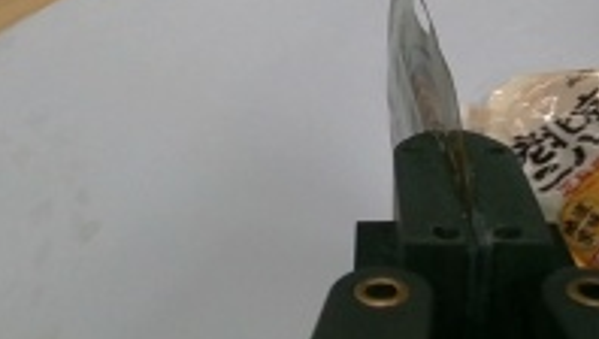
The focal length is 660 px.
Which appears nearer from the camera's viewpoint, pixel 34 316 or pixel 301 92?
pixel 34 316

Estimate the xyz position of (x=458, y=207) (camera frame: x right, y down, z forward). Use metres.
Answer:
(0.022, 0.005, 0.089)

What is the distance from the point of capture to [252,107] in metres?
0.37

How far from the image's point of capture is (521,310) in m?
0.08

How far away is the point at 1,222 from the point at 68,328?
0.253 feet

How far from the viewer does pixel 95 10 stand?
449 millimetres

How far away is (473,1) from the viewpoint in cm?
39.8

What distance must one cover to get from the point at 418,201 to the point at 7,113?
361mm

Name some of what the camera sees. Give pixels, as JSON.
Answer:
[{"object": "pouch", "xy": [415, 49]}]

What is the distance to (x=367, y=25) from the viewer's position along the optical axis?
0.40m

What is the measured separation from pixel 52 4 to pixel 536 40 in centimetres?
31.7

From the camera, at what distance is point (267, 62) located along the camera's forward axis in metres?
0.39

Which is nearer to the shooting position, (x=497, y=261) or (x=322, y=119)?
(x=497, y=261)

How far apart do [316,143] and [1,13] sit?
0.28m

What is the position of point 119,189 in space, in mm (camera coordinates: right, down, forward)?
(-91, 10, 352)

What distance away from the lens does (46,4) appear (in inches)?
19.29

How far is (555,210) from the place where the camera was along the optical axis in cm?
28.8

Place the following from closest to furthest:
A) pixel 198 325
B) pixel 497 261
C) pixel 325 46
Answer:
pixel 497 261 < pixel 198 325 < pixel 325 46
